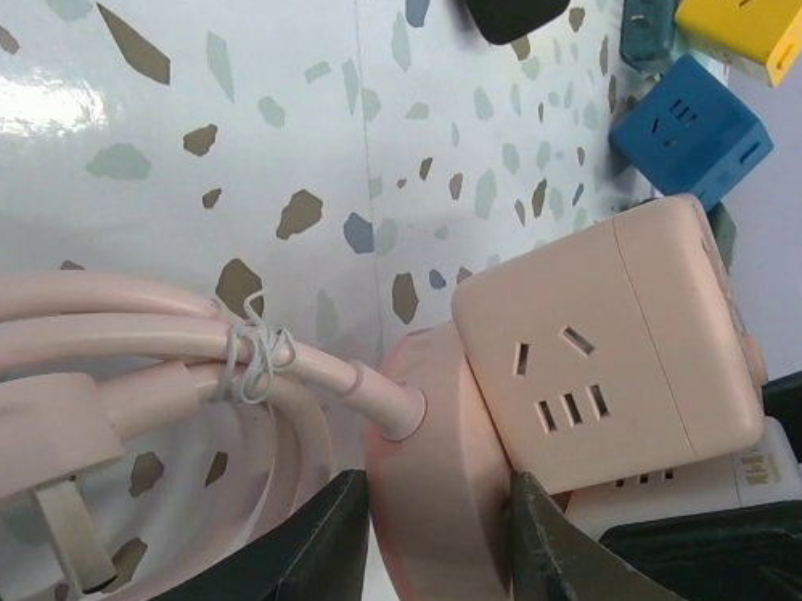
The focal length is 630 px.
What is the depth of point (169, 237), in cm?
15.0
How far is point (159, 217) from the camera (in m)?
0.147
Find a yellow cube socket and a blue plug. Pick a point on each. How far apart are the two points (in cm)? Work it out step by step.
Yellow cube socket: pixel (754, 29), depth ≈ 32.8 cm
Blue plug: pixel (693, 140), depth ≈ 34.0 cm
Difference across the image ≈ 6.2 cm
Depth difference = 34.0 − 32.8 = 1.2 cm
Straight-line distance = √(difference across the image² + depth difference²) = √(6.2² + 1.2²) = 6.3 cm
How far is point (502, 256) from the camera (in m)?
0.282
